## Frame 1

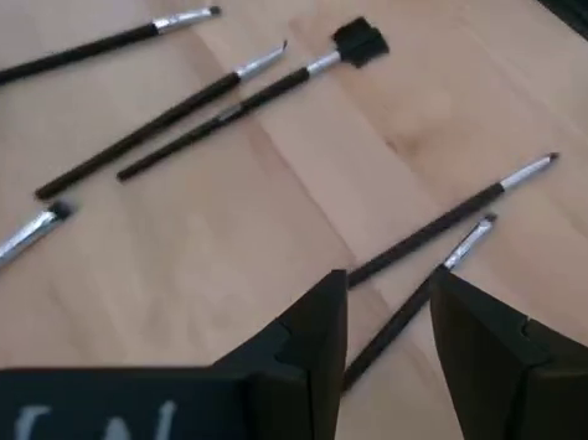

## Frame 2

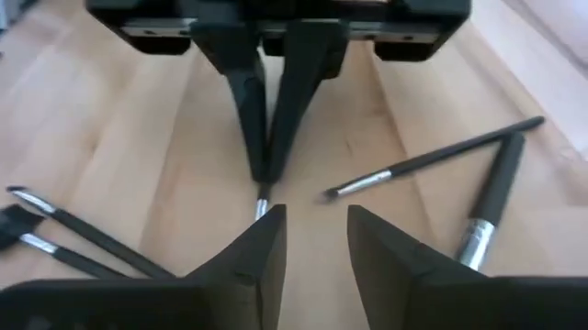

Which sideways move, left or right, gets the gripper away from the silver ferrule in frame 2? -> left
